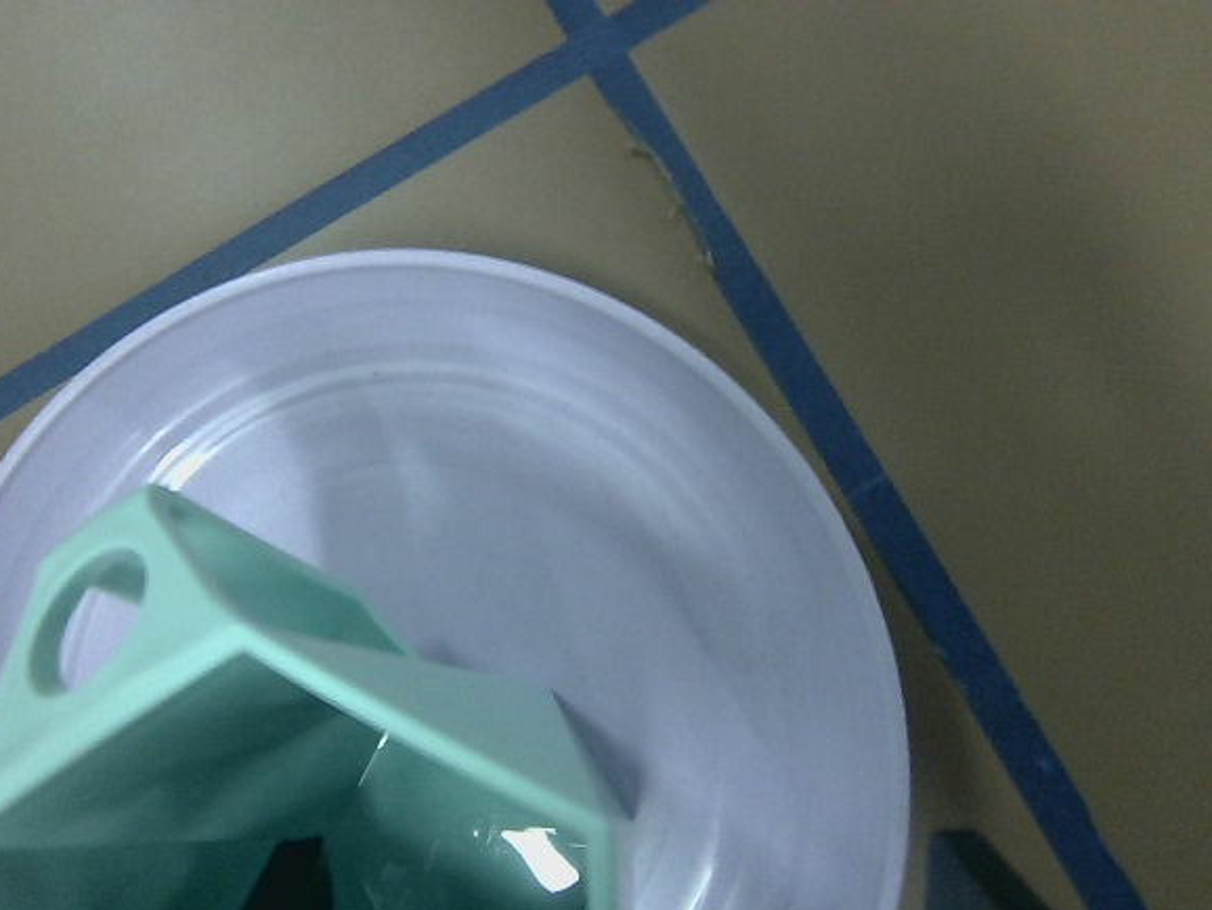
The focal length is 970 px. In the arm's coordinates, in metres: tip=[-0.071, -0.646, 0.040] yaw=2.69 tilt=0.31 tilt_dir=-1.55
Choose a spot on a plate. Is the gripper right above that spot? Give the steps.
Plate: at (544, 487)
Where the gripper would land: (635, 821)
Gap right in the picture: about -0.016 m
Gap up in the picture: about 0.068 m
Picture right, in the arm's axes = (cos(yaw), sin(yaw)) = (cos(2.69), sin(2.69)) = (-0.900, 0.436)
Picture up, in the arm's axes = (-sin(yaw), cos(yaw)) = (-0.436, -0.900)
Move = gap right * picture right + gap up * picture up = -0.016 * (-0.900, 0.436) + 0.068 * (-0.436, -0.900) = (-0.015, -0.068) m
New position = tip + move = (-0.071, -0.646) + (-0.015, -0.068) = (-0.086, -0.714) m
Distance to move = sqrt((-0.015)^2 + (-0.068)^2) = 0.070 m
Lined up (within 0.02 m)? 0.070 >= 0.02, so no
